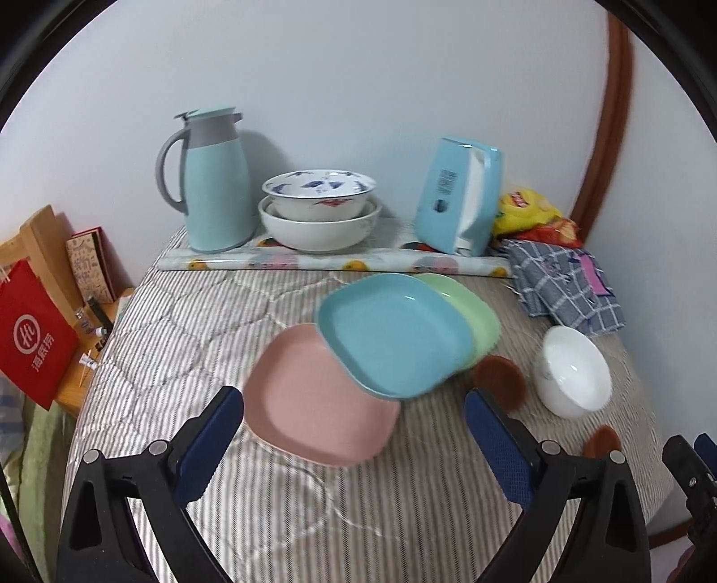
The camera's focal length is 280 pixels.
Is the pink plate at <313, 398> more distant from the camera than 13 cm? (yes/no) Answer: Yes.
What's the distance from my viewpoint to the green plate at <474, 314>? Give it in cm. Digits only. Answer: 34.8
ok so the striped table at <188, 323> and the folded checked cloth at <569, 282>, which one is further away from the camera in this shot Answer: folded checked cloth
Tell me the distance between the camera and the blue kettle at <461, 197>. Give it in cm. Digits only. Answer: 38.5
